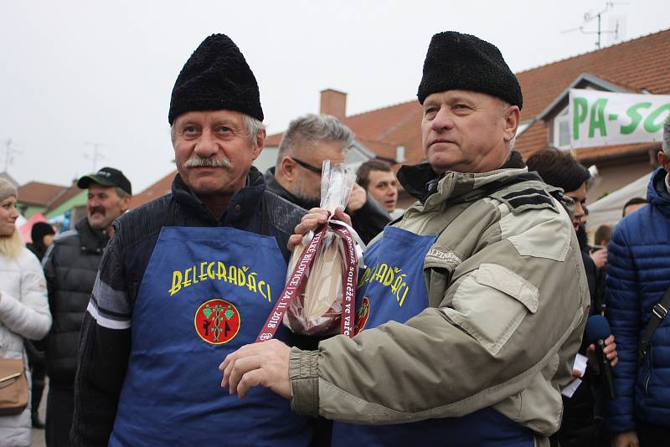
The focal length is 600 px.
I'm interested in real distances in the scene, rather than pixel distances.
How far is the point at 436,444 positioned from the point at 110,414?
1223 mm

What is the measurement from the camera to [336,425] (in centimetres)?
203

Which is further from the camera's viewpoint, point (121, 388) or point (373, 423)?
point (121, 388)

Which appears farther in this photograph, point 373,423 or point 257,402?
point 257,402

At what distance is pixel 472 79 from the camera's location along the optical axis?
2098 millimetres

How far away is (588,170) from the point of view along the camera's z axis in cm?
378

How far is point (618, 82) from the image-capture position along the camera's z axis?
715 inches

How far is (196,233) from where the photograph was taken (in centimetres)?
220

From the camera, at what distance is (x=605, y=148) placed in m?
15.3

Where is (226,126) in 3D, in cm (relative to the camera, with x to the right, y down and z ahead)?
(-42, -37, 233)

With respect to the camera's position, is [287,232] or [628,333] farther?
[628,333]

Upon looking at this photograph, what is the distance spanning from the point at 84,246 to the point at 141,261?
2743mm

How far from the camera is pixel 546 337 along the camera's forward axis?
5.30ft

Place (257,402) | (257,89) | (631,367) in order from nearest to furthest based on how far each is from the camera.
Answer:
(257,402) < (257,89) < (631,367)

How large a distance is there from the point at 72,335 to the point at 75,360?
0.20 metres

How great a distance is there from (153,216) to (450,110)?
3.82 feet

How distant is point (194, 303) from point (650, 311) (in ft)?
7.16

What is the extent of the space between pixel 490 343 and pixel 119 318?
53.7 inches

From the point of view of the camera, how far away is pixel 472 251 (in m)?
1.82

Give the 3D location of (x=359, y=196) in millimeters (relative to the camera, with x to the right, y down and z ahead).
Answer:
(156, -172, 3816)

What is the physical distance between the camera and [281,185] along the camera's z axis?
3773mm

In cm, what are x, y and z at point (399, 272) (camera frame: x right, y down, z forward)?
(21, 16, 200)

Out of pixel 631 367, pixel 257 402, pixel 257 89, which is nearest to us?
pixel 257 402
